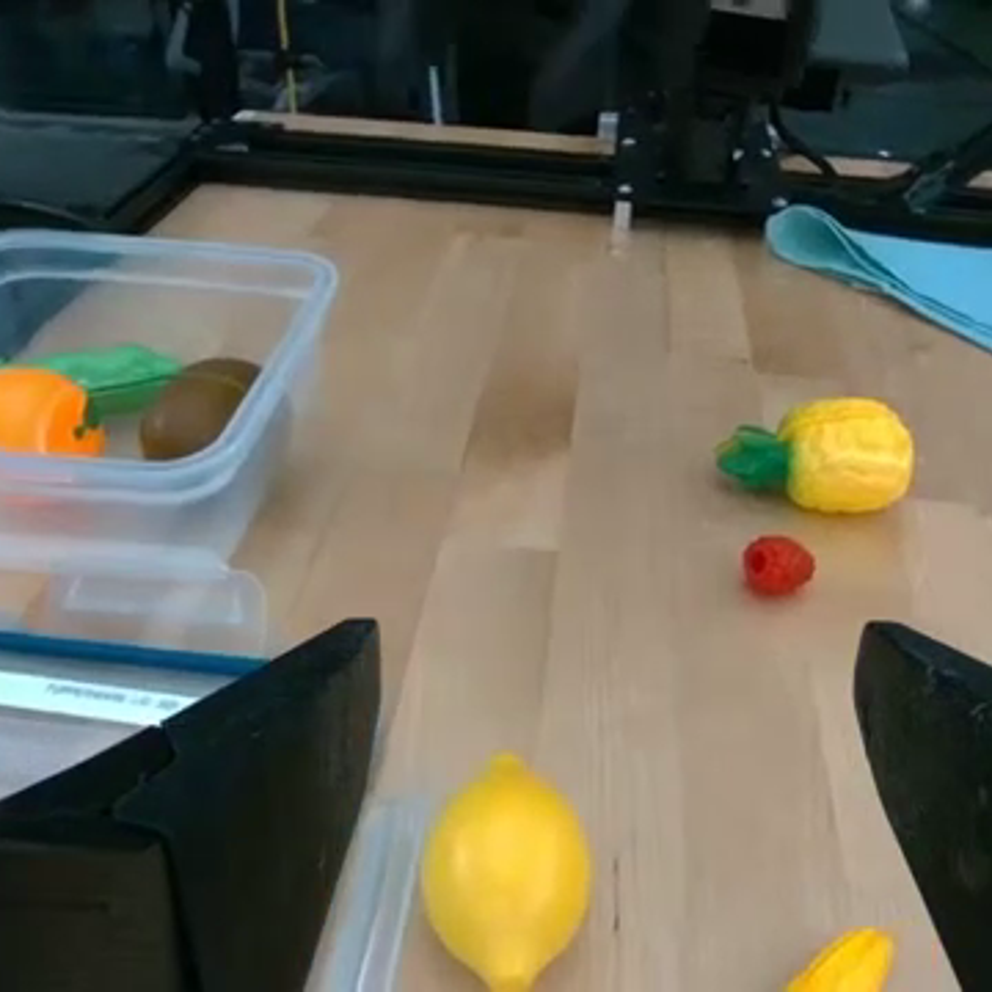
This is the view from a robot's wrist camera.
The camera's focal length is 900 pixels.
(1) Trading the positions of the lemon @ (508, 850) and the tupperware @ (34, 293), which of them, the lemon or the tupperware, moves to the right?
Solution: the tupperware
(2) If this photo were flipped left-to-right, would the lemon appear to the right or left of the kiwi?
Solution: left
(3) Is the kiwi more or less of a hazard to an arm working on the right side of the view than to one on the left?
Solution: less
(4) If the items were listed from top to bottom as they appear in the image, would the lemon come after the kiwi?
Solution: yes
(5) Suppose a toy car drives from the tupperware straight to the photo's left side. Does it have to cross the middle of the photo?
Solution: no
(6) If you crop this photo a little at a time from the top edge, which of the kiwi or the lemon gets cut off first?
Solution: the kiwi
